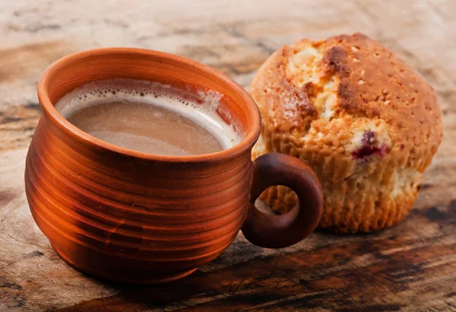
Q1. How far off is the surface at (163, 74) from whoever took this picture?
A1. ~17.7 in

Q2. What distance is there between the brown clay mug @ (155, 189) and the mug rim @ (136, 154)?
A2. ~0.7 in

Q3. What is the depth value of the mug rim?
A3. ~14.9 in

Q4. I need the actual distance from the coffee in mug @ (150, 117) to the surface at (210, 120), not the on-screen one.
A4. ~1.0 in

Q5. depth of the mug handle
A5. ~17.2 in

